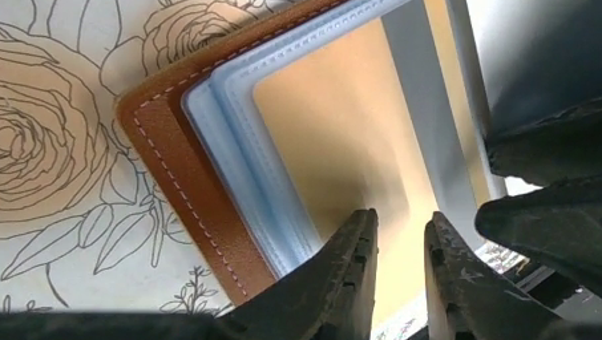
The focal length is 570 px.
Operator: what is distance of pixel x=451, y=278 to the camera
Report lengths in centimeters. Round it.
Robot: It's 9 centimeters away.
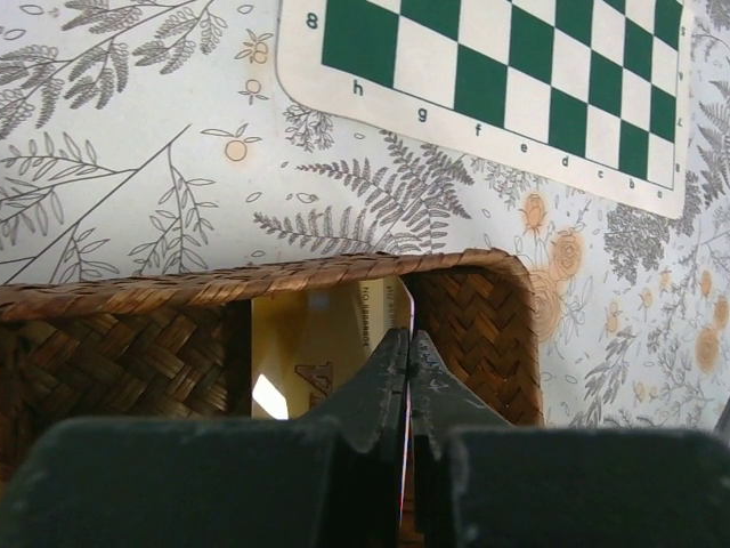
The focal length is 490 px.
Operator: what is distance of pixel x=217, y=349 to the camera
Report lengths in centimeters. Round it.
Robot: It's 19 centimeters away.
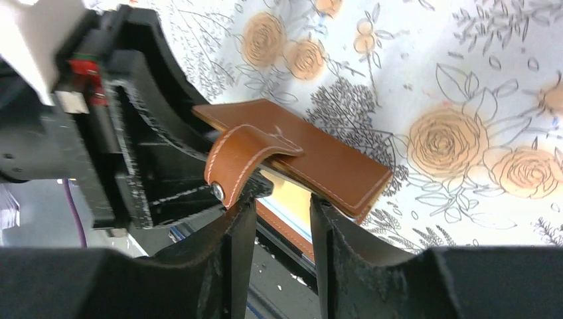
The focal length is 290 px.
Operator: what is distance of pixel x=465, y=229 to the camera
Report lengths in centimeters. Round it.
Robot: It's 16 centimeters away.
